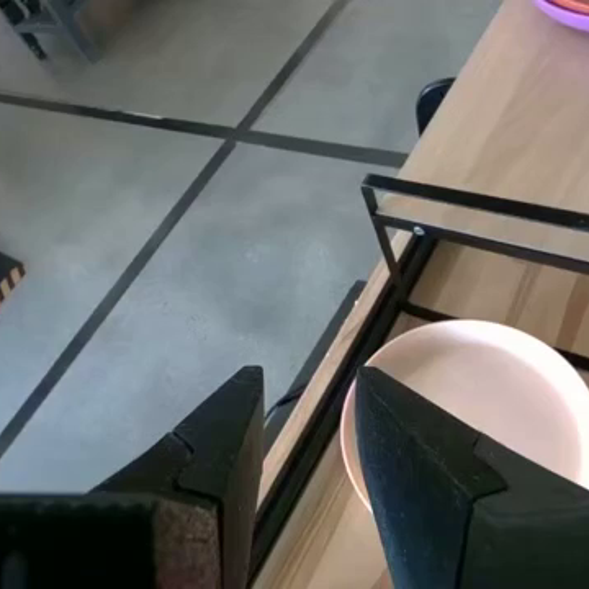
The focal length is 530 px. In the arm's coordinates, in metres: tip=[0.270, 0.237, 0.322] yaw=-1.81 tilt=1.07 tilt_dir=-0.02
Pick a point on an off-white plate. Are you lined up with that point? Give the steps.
Off-white plate: at (476, 365)
Spot straight below the gripper: (441, 572)
Error right in the image ~ 0.046 m
Error up in the image ~ 0.179 m
Image right, in the arm's axes = (cos(yaw), sin(yaw)) = (cos(-1.81), sin(-1.81)) = (-0.237, -0.972)
Image up, in the arm's axes = (-sin(yaw), cos(yaw)) = (0.972, -0.237)
Move = error right * image right + error up * image up = 0.046 * (-0.237, -0.972) + 0.179 * (0.972, -0.237) = (0.163, -0.087) m
Target = tip + move = (0.270, 0.237) + (0.163, -0.087) = (0.433, 0.150) m
Length of the move = sqrt(0.163**2 + (-0.087)**2) = 0.185 m
Lined up (within 0.02 m)? 0.185 >= 0.02, so no
